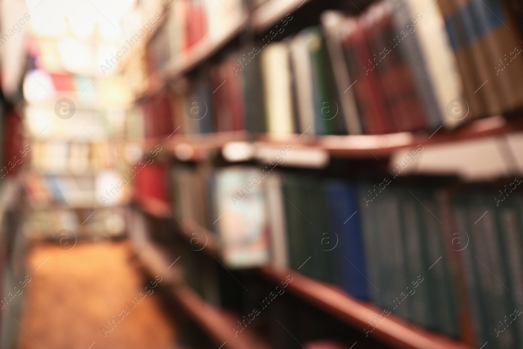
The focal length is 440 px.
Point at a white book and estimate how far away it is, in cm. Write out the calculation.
Position in the image: (278, 88)
Endpoints: (274, 43), (281, 134)
Apparent size = sqrt((281 - 274)^2 + (134 - 43)^2) = 91 px
Actual size ≈ 19.3 cm
Distance = focal length * actual size / apparent size = 440 * 19.3 / 91 = 93.3 cm
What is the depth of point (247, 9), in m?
0.998
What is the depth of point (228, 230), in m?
1.049
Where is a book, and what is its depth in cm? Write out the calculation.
Position in the image: (340, 70)
Endpoints: (328, 10), (355, 134)
Apparent size = sqrt((355 - 328)^2 + (134 - 10)^2) = 127 px
Actual size ≈ 22.4 cm
Distance = focal length * actual size / apparent size = 440 * 22.4 / 127 = 77.6 cm
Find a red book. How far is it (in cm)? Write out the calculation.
Position in the image: (364, 79)
Endpoints: (347, 18), (379, 133)
Apparent size = sqrt((379 - 347)^2 + (133 - 18)^2) = 119 px
Actual size ≈ 19.8 cm
Distance = focal length * actual size / apparent size = 440 * 19.8 / 119 = 73.2 cm
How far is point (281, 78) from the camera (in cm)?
92.4
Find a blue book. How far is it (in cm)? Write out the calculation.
Position in the image: (346, 237)
Endpoints: (337, 181), (356, 297)
Apparent size = sqrt((356 - 337)^2 + (297 - 181)^2) = 118 px
Actual size ≈ 21.0 cm
Distance = focal length * actual size / apparent size = 440 * 21.0 / 118 = 78.3 cm
